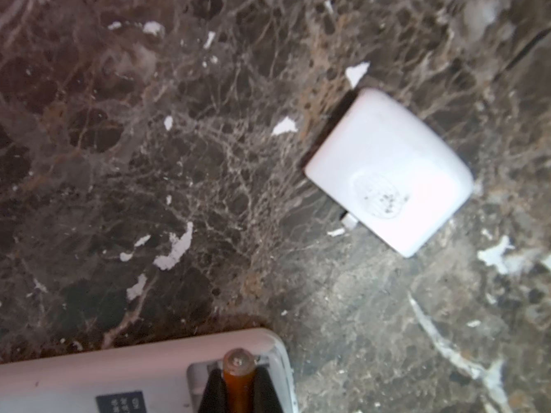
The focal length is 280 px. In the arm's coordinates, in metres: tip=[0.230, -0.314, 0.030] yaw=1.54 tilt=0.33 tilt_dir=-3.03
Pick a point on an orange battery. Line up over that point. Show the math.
Orange battery: pixel (237, 360)
Where the gripper would land: (237, 351)
Offset right in the image ~ 0.001 m
Offset up in the image ~ 0.011 m (measured in the arm's xy plane; from this camera angle, the point appears below the landing spot)
Image right, in the arm's axes = (cos(yaw), sin(yaw)) = (cos(1.54), sin(1.54)) = (0.031, 1.000)
Image up, in the arm's axes = (-sin(yaw), cos(yaw)) = (-1.000, 0.031)
Move = offset right * image right + offset up * image up = 0.001 * (0.031, 1.000) + 0.011 * (-1.000, 0.031) = (-0.011, 0.001) m
Goal = tip + move = (0.230, -0.314) + (-0.011, 0.001) = (0.219, -0.313) m
Distance to move = sqrt((-0.011)**2 + 0.001**2) = 0.011 m
Already lined up (within 0.02 m)? 0.011 < 0.02, so yes
